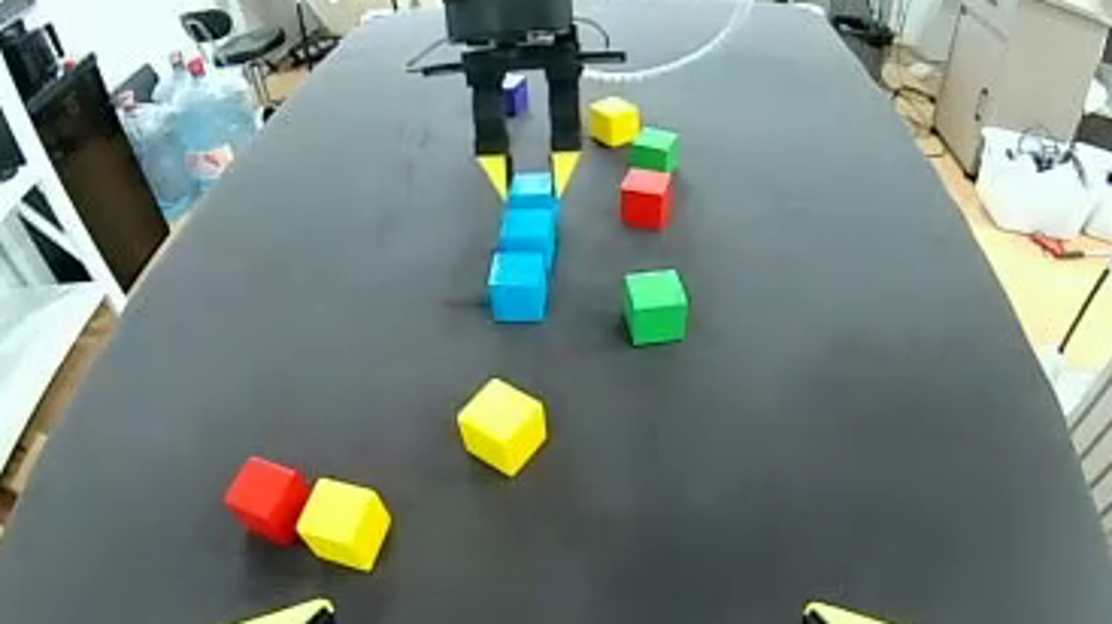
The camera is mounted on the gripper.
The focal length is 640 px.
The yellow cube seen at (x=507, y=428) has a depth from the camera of 12 in.
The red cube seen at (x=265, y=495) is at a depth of 11 in.
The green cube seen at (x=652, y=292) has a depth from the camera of 14 in.
